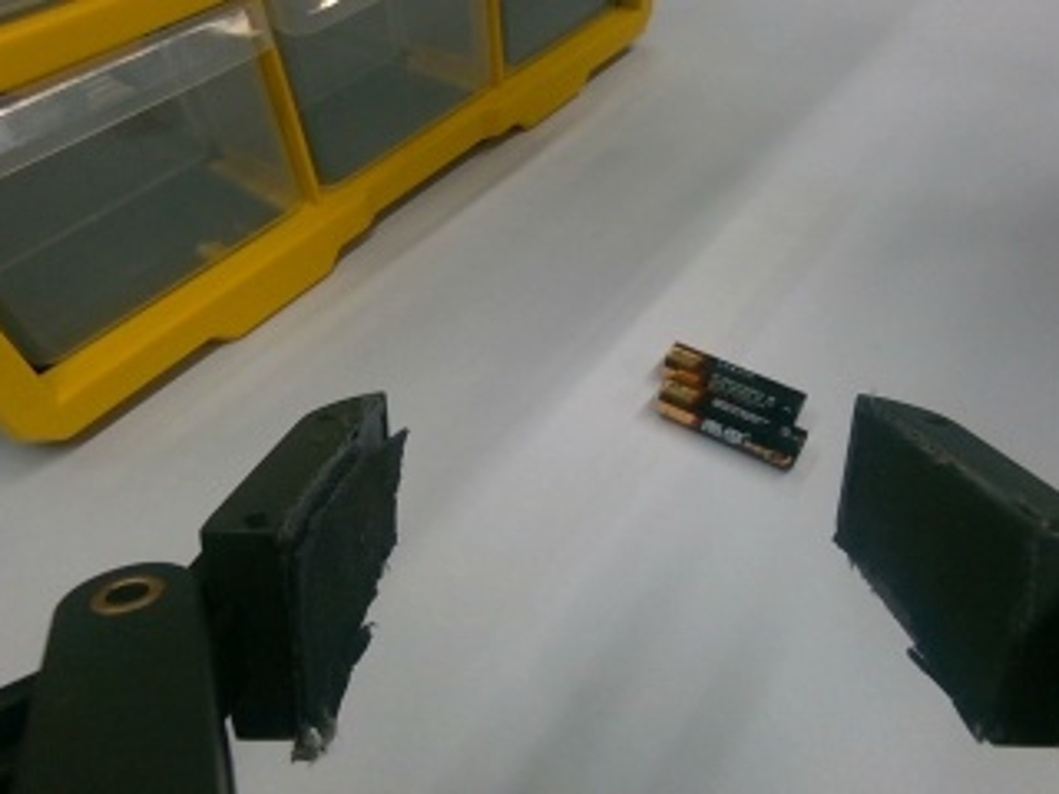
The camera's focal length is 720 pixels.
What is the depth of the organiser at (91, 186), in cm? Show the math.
Actual size ≈ 7.8 cm
Edges: (59, 76), (148, 300)
Size in pixels = √((148 − 59)² + (300 − 76)²) = 241 px
Distance from the camera = focal length × actual size ÷ size in pixels = 720 × 7.8 ÷ 241 = 23.3 cm
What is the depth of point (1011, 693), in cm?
7.2
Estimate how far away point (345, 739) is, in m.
0.185
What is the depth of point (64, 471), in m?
0.240
